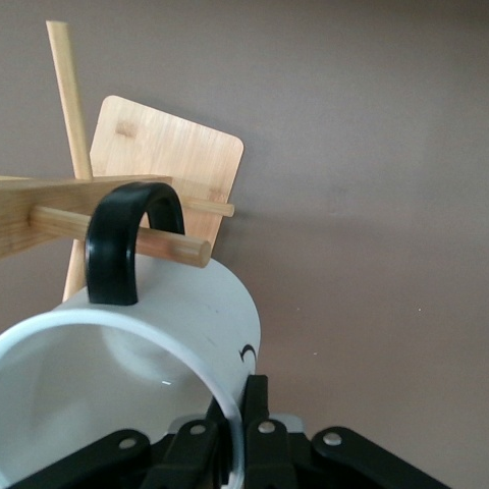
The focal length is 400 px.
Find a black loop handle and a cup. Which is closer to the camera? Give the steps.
Black loop handle: at (112, 234), depth ≈ 11.9 cm
Cup: at (85, 371), depth ≈ 17.4 cm
Depths: 11.9 < 17.4
Closer: black loop handle
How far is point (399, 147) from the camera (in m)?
0.458
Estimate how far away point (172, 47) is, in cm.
42.4
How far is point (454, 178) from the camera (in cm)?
46.9
